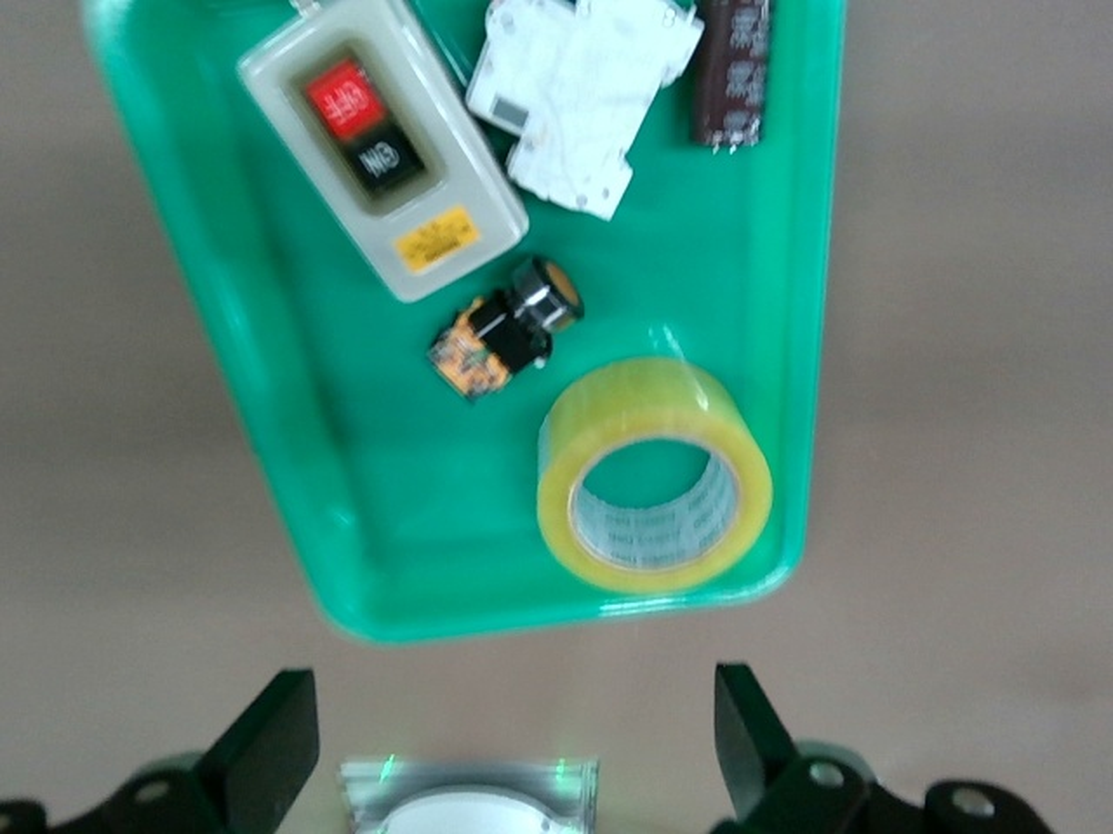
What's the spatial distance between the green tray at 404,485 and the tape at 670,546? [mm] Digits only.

146

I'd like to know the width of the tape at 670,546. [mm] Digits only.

106

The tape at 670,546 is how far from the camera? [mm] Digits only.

351

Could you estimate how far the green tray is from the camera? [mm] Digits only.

367

